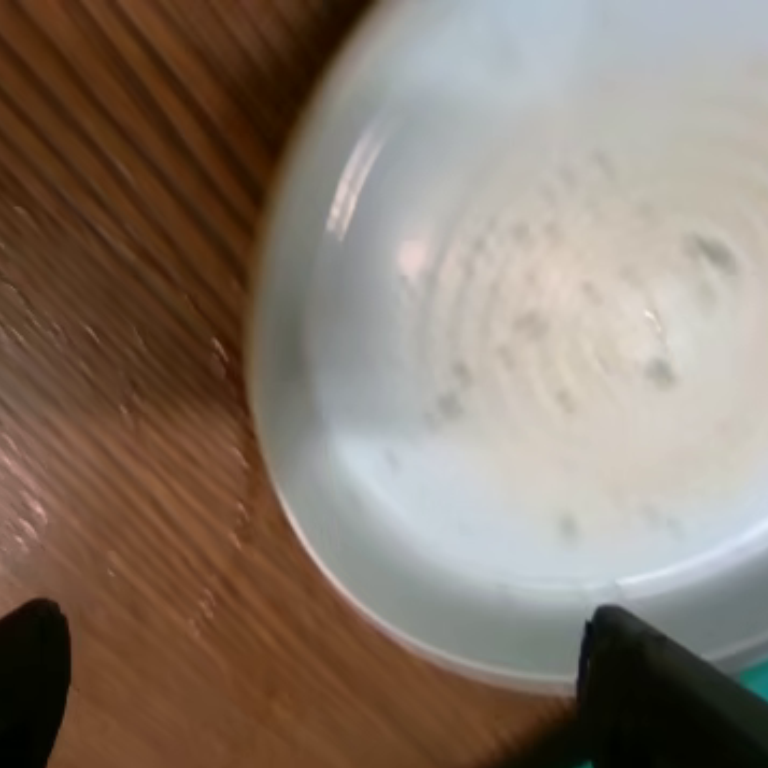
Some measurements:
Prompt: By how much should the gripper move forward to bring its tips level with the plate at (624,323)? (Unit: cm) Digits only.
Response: 8.6

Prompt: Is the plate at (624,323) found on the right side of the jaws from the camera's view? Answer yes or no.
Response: Yes

